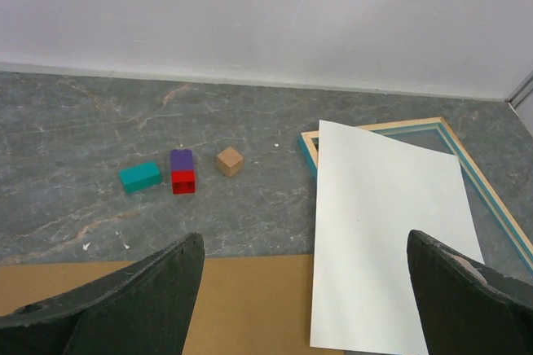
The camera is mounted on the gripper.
1. How big is the sideways gap from the hand to the small wooden cube near x=230, y=159, and which way? Use a full sentence.
The TCP must translate sideways to align with the small wooden cube near x=230, y=159, by 11.6 centimeters to the left.
2. What lateral correction lines the TCP up with the teal block near x=141, y=177? Use a full sentence.
The lateral shift required before the jaws line up with the teal block near x=141, y=177 is 23.1 centimeters to the left.
3. Does the purple-and-red block near x=182, y=163 lie on the left-hand or right-hand side of the gripper? Use a full sentence.
To center on the purple-and-red block near x=182, y=163, the arm must translate left.
4. how far ahead of the gripper tips is the small wooden cube near x=230, y=159 along its axis
Use a full sentence.
For the fingertips to be even with the small wooden cube near x=230, y=159, the arm must advance 30.9 centimeters.
